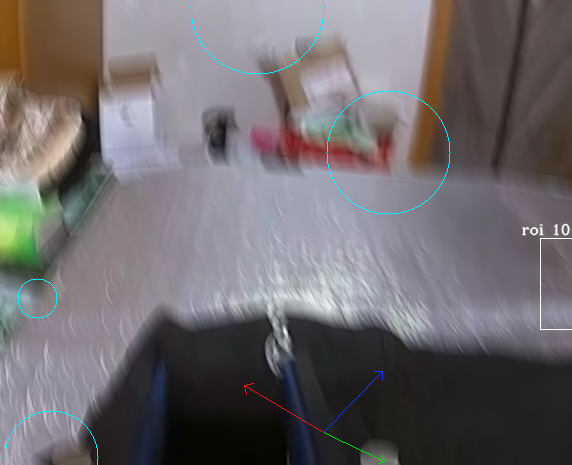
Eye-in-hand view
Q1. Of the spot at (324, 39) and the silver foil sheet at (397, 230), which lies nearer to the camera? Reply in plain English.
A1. Between the silver foil sheet at (397, 230) and the spot at (324, 39), the nearer to the camera turns out to be the silver foil sheet at (397, 230).

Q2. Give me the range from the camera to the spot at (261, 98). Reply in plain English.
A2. The estimated depth of the spot at (261, 98) from the camera is 1448 mm.

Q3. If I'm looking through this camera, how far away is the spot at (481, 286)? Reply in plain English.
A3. Measured from the camera, the spot at (481, 286) is 420 mm away.

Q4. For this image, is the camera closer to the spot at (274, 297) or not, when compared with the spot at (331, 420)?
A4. no

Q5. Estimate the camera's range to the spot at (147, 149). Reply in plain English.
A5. In camera coordinates, the spot at (147, 149) has a depth of 1351 mm.

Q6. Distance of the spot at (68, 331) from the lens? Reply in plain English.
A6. From where the picture was taken, the spot at (68, 331) is about 323 mm away.

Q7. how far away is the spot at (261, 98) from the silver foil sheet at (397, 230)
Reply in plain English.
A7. Taking depth into account, the silver foil sheet at (397, 230) and the spot at (261, 98) are 1040 mm apart.

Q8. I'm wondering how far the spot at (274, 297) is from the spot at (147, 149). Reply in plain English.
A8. distance from the spot at (147, 149) to the spot at (274, 297) is roughly 1076 mm

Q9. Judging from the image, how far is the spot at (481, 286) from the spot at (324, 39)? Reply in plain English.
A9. Taking depth into account, the spot at (481, 286) and the spot at (324, 39) are 1127 mm apart.

